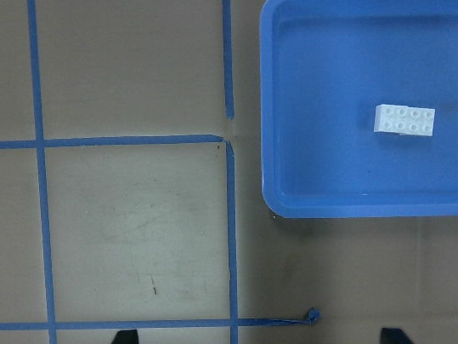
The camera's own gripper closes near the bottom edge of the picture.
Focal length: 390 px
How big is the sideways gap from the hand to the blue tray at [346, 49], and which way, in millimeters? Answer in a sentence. The lateral move that lines the hand up with the blue tray at [346, 49] is 126 millimeters right.
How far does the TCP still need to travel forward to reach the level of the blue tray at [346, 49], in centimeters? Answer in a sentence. To be level with the blue tray at [346, 49], the gripper must still advance 34.6 centimeters.
